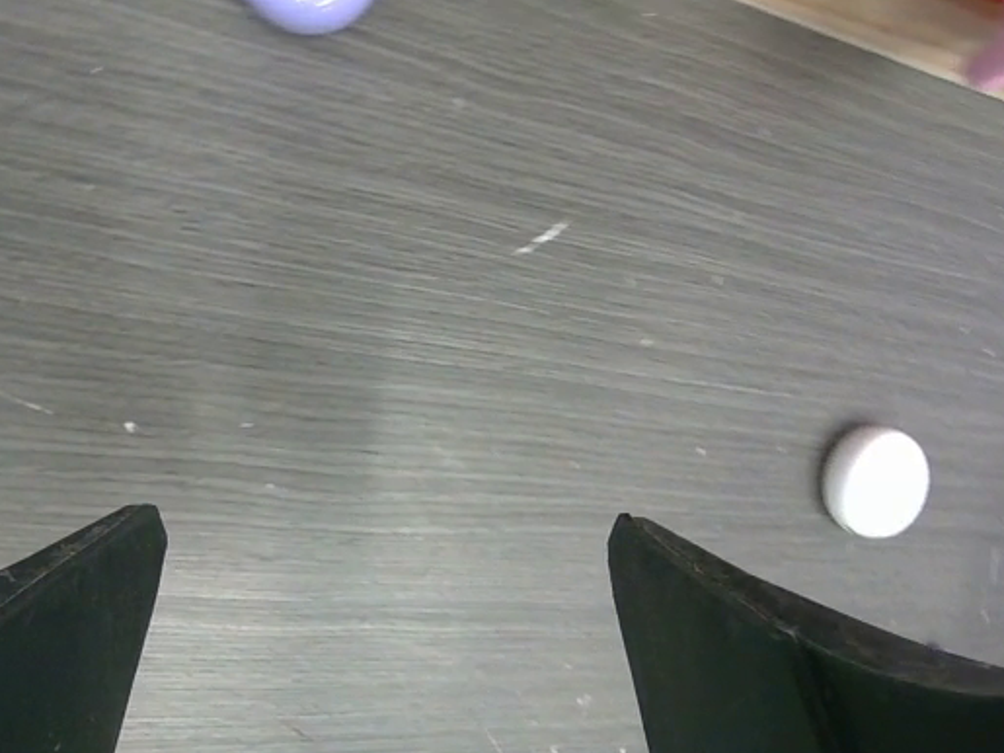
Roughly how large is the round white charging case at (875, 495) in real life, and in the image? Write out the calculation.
Physical size ≈ 5.0 cm
Edge pixels: (875, 426), (875, 539)
Size in pixels = 539 − 426 = 113 px
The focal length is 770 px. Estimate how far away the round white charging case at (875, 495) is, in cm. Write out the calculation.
Distance = focal length × physical size / size in pixels = 770 × 5.0 / 113 = 34.1 cm
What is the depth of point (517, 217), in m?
0.277
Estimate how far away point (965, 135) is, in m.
0.347
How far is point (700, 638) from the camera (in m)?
0.106
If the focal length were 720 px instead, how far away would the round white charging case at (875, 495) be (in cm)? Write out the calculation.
Distance = focal length × physical size / size in pixels = 720 × 5.0 / 113 = 31.9 cm
